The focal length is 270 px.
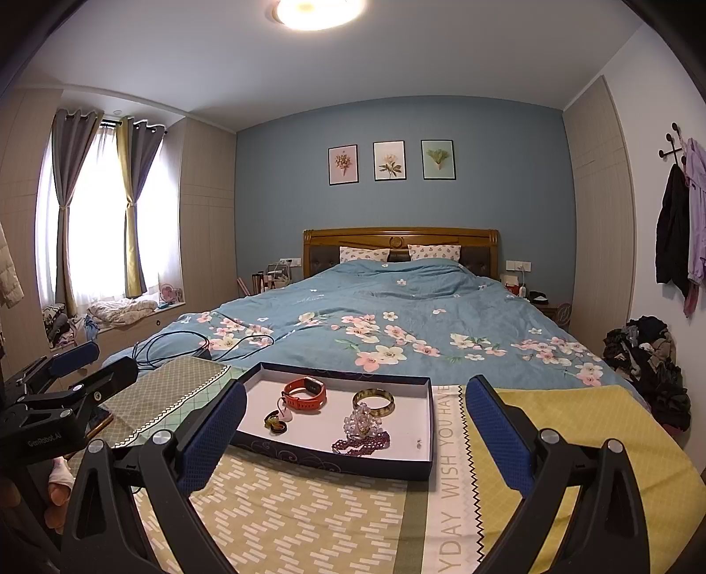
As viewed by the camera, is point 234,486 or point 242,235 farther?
point 242,235

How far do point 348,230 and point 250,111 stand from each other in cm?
171.1

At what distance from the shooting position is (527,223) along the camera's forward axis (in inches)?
79.13

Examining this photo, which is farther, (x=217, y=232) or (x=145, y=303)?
(x=217, y=232)

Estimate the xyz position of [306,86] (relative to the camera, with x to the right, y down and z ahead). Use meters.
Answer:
(-0.431, -1.979, 1.831)

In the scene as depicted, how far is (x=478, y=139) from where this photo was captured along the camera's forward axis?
1.959m

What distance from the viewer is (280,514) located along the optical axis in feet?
0.642

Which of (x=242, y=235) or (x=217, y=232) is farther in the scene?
(x=242, y=235)

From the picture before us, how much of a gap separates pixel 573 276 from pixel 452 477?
267.8 cm

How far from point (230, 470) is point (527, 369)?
708 mm

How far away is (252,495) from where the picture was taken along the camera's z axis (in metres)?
0.215

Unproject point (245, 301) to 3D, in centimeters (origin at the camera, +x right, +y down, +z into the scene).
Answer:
(-60.5, -2.6, 142.9)

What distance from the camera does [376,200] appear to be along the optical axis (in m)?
2.370

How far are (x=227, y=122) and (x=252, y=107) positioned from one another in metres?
0.434

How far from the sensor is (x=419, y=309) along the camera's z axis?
1.234 metres

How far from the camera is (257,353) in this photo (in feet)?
2.388

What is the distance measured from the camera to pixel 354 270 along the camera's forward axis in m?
2.124

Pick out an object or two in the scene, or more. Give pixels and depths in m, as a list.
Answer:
- headboard (399,241): 2.314 m
